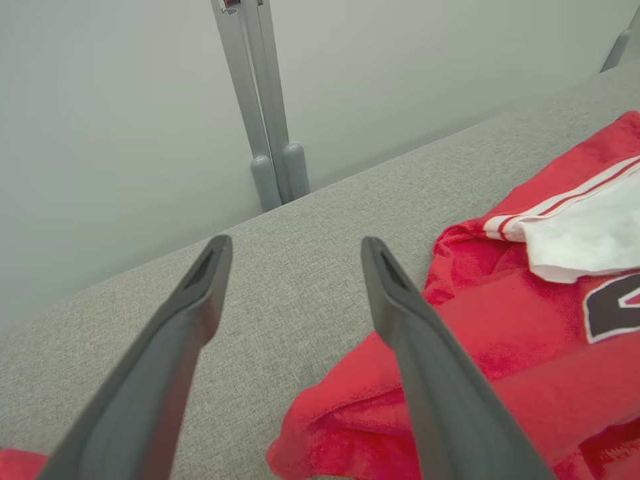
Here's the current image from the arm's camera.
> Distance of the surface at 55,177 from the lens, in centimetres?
42.3 cm.
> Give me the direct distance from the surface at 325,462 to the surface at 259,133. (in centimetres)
49.5 cm.
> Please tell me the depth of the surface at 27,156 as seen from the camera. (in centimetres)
38.8 cm.
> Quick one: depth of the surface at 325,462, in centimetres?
16.0 cm.
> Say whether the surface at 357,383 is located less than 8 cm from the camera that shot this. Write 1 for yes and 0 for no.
0
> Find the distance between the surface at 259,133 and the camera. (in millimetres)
546 mm.
